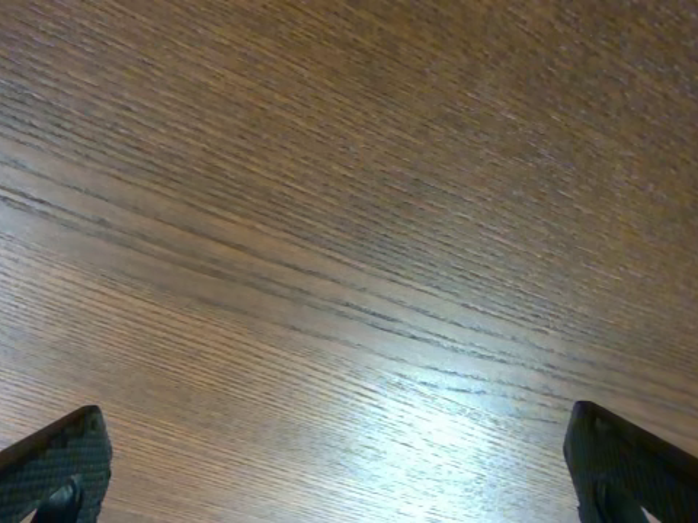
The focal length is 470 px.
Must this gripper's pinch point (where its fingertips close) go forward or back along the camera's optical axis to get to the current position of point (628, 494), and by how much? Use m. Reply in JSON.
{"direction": "back", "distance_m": 0.018}

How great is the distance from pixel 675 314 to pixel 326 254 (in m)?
0.123

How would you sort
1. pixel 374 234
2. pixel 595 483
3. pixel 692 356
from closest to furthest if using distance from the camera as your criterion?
pixel 595 483 → pixel 374 234 → pixel 692 356

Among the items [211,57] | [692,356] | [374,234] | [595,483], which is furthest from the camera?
[692,356]

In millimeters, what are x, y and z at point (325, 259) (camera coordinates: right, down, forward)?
(-8, -1, 147)

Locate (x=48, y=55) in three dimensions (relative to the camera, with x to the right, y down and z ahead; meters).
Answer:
(-0.077, -0.053, 0.119)

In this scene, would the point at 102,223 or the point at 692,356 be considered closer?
the point at 102,223

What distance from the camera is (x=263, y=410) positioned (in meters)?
0.169

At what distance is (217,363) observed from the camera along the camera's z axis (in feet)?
0.524

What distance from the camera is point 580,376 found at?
17.2cm

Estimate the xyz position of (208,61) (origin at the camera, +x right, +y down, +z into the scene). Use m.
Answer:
(-0.037, -0.052, 0.122)

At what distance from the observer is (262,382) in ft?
0.537

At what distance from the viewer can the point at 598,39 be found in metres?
0.127

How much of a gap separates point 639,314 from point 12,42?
0.204 meters

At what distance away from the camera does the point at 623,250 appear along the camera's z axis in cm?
15.2

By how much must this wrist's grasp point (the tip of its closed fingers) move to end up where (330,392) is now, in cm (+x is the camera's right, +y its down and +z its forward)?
(-0.4, 1.3, 7.2)

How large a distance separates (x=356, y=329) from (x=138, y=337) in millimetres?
72

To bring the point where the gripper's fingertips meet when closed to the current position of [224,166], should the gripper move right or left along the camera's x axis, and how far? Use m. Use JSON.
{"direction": "left", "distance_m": 0.033}

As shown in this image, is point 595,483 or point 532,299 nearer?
point 595,483

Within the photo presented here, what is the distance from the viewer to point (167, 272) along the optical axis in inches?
5.71

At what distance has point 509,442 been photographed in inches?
7.18

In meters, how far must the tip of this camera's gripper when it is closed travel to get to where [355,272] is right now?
0.062

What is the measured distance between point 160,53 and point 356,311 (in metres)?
0.093

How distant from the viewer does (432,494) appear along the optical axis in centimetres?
19.1

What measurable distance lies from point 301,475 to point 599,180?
0.486ft

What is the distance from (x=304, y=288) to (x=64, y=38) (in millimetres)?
93

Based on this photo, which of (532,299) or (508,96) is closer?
(508,96)
